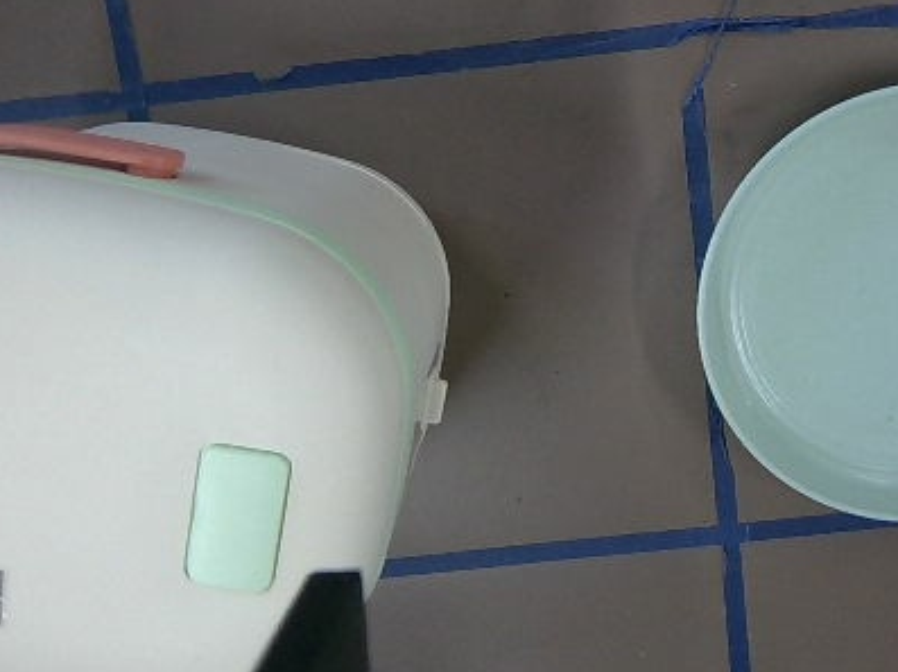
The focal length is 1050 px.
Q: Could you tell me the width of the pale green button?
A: ~25 millimetres
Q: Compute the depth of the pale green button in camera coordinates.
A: ~299 millimetres
